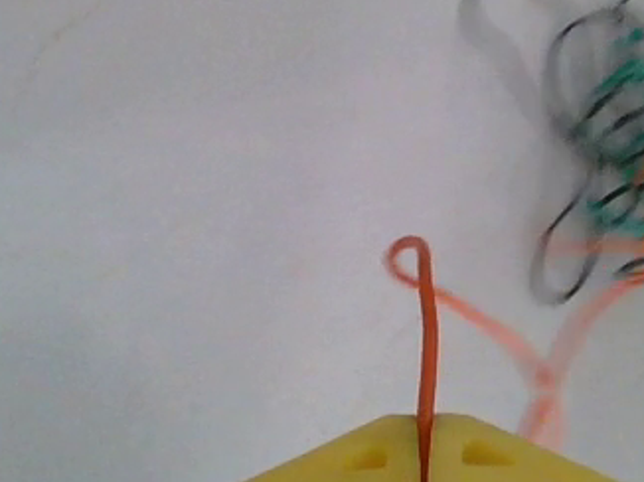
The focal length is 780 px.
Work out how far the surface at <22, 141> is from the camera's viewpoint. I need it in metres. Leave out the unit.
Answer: 0.246
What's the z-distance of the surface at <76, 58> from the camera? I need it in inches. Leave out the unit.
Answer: 10.0
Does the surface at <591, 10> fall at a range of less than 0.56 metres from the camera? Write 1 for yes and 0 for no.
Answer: 1
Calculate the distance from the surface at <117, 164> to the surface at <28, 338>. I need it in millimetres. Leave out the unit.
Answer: 58
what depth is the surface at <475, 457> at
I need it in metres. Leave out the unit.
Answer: 0.083
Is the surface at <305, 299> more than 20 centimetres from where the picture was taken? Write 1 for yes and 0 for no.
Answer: 1
